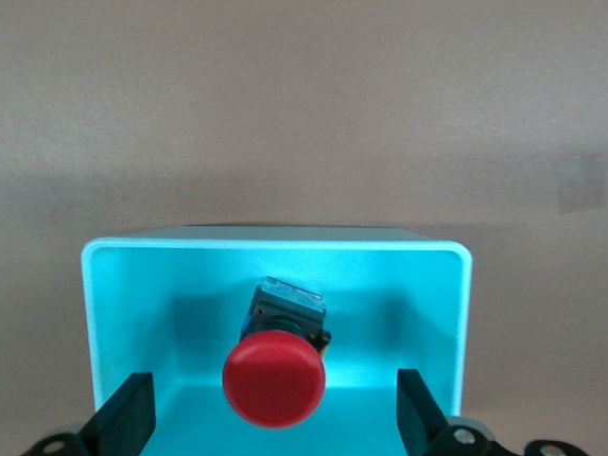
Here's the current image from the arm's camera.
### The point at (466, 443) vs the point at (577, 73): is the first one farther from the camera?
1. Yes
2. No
2

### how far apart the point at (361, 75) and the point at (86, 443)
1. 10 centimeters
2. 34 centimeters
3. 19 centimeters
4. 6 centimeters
3

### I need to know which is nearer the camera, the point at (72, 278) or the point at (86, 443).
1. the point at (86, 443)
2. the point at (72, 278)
1

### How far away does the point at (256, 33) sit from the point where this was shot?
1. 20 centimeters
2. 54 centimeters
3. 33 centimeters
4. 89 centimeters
1

